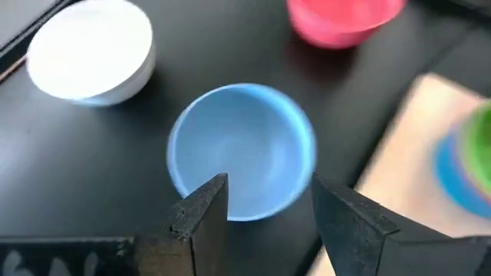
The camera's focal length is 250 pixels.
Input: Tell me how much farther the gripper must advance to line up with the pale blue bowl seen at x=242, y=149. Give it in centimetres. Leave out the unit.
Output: 20.2
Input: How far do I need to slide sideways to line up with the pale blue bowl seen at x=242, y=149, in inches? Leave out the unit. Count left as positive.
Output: +0.7
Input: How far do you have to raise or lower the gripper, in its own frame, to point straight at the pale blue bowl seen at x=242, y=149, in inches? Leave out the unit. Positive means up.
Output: -2.6
